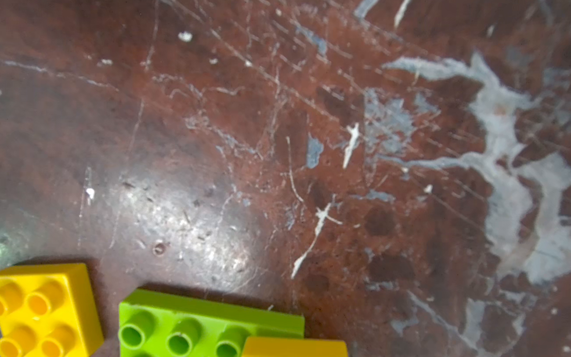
Is the spot at (120, 291) nearer than 200 millimeters to the camera or not? Yes or no? -> Yes.
Is the spot at (245, 8) nearer than 40 millimeters to the camera or not? Yes or no? -> No.
Is the spot at (326, 35) nearer than 40 millimeters to the camera or not? Yes or no? -> No.
Is the spot at (233, 183) nearer than 80 millimeters to the camera or not? Yes or no? -> No.
